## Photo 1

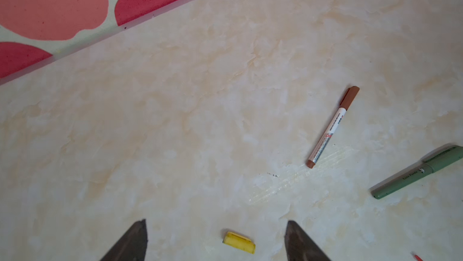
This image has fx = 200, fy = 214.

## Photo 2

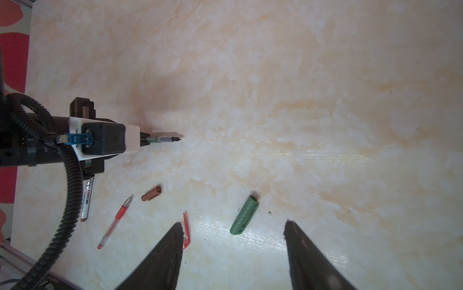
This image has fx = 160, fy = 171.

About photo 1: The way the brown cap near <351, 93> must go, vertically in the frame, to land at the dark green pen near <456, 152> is down.
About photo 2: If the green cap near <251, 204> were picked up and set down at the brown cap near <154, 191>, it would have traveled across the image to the left.
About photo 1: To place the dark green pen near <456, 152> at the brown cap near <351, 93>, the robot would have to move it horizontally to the left in the image.
